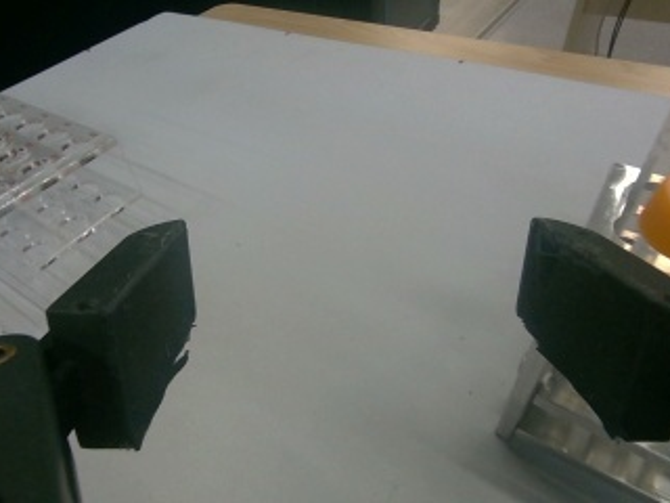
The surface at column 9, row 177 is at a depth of 9 in.
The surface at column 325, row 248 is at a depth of 11 in.
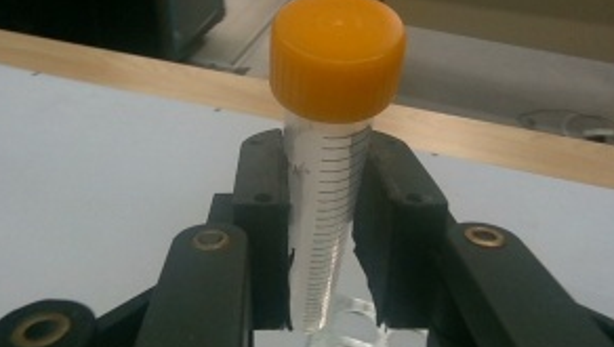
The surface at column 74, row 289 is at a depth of 11 in.
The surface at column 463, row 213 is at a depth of 14 in.
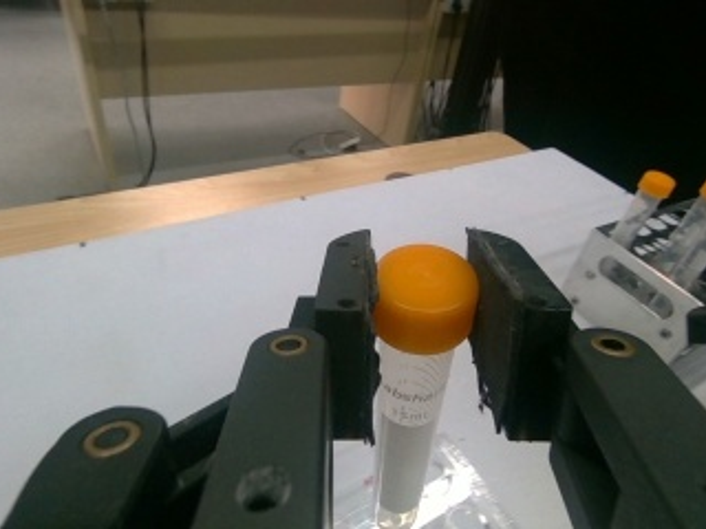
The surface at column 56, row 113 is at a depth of 80 in.
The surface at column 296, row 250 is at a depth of 17 in.
